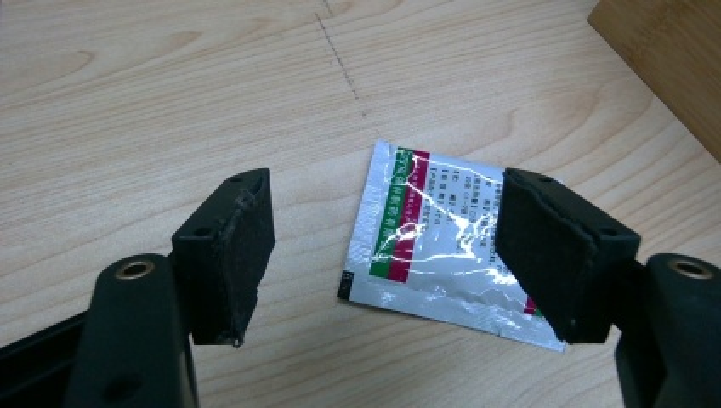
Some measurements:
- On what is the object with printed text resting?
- On a light wood-grain surface
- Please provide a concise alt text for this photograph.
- A shiny printed sachet lies on a wood-grain surface between two black gripper fingers.
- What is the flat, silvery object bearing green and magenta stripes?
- It is a small sealed sachet with printed writing on it.
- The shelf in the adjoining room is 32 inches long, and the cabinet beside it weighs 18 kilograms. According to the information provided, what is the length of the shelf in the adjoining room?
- The shelf in the adjoining room is 32 inches long.
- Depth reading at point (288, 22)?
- Approximately 0.195 m
